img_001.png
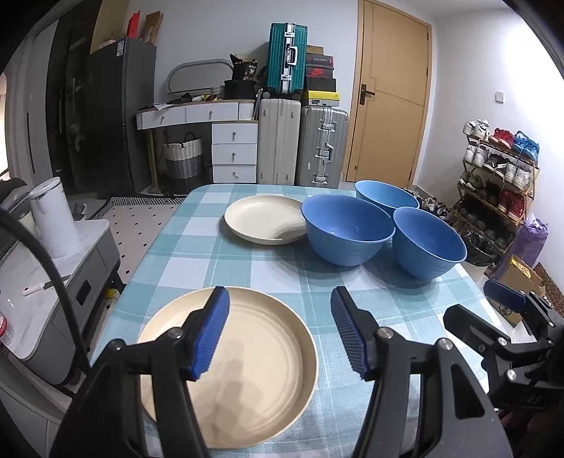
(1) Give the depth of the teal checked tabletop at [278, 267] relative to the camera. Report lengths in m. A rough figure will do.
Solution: 0.36 m
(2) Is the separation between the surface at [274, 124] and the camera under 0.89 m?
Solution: No
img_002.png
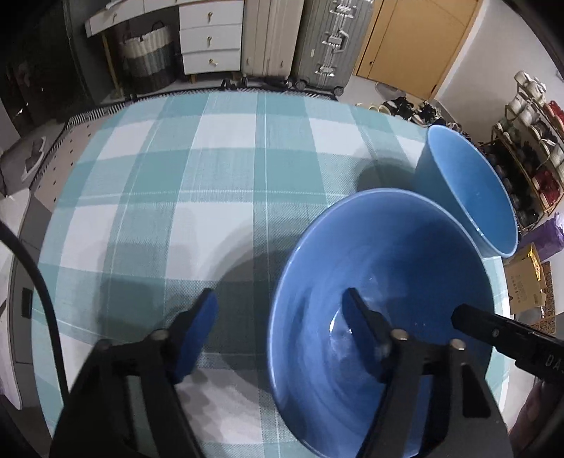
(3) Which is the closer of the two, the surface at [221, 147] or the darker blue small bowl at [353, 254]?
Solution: The darker blue small bowl at [353, 254]
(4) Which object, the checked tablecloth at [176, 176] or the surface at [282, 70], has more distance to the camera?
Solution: The surface at [282, 70]
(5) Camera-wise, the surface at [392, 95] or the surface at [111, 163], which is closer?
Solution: The surface at [111, 163]
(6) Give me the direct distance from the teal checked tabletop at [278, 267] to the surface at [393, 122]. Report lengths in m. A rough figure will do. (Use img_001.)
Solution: 2.27 m
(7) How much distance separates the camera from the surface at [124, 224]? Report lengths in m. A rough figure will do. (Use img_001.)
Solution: 1.23 m
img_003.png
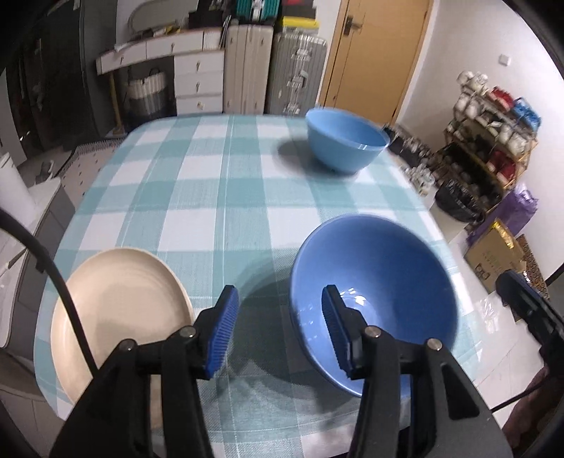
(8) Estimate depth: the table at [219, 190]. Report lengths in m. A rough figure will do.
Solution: 0.33 m
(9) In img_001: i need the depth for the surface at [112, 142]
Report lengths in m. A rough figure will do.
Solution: 1.29 m
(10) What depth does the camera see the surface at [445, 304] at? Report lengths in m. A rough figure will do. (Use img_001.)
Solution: 0.29 m
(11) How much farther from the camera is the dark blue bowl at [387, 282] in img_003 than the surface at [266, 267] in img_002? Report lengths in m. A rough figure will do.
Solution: 0.04 m
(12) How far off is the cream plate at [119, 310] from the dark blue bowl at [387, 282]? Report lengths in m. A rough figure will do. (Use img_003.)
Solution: 0.31 m
